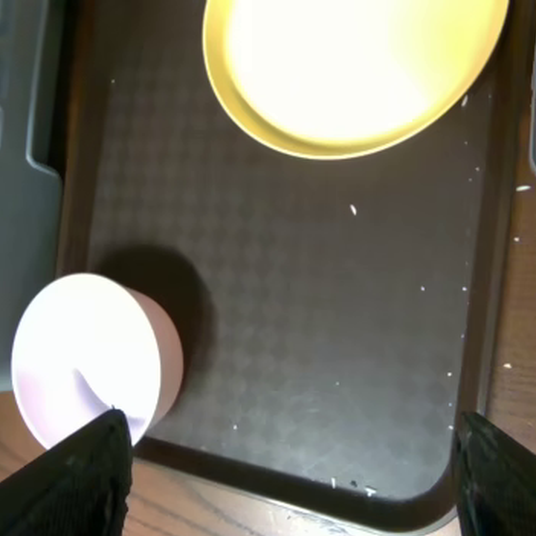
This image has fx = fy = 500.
Q1. So if I just push forward from here, do I pass within 3.3 cm of the round pale-yellow plate near (339, 74)? (yes/no)
A1. No.

Q2. How far to go forward till I'm level with the white bowl near (98, 344)?
A2. 23.2 cm.

Q3. how far do I still have to push forward to be even with the round pale-yellow plate near (339, 74)
A3. 26.1 cm.

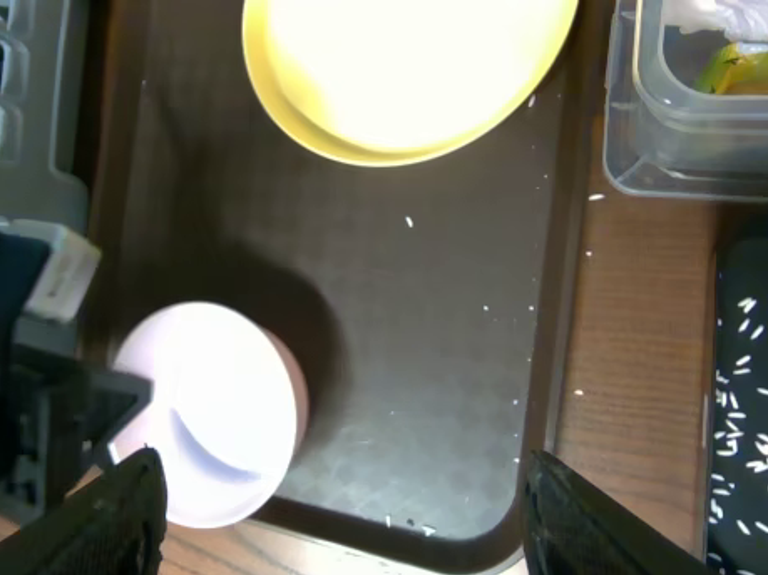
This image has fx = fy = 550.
Q4. So if I just push forward from here, do I pass within 3 cm of the round pale-yellow plate near (392, 77)? (yes/no)
A4. No.

Q5. How far to go forward till I'm level with the round pale-yellow plate near (392, 77)?
A5. 25.9 cm.

Q6. how far do I still have to push forward to be even with the white bowl near (220, 423)
A6. 20.3 cm.

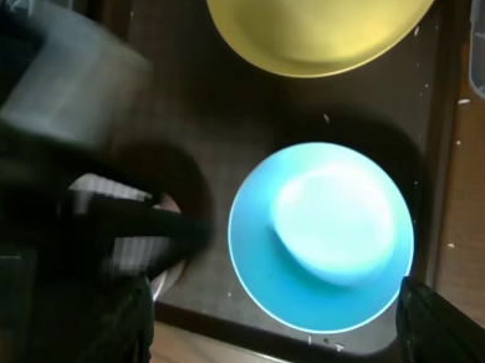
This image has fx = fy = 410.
Q7. How far to go forward till I'm level with the round pale-yellow plate near (316, 3)?
A7. 26.3 cm.

Q8. how far do I still have to push forward to be even with the blue bowl near (321, 307)
A8. 14.3 cm.

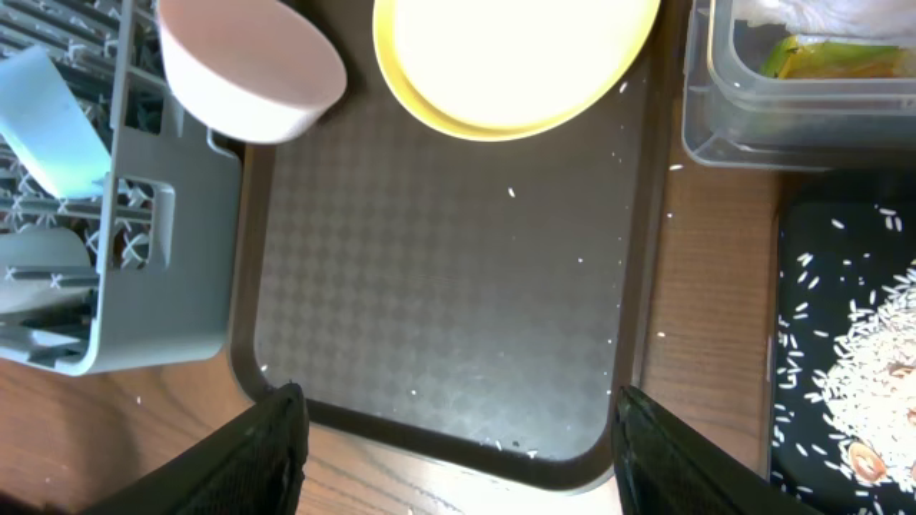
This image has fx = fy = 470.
Q9. How far to go forward till I'm level with the black tray near (452, 292)?
A9. 20.5 cm.

Q10. how far do I still have to push forward to be even with the round pale-yellow plate near (497, 66)
A10. 26.0 cm.

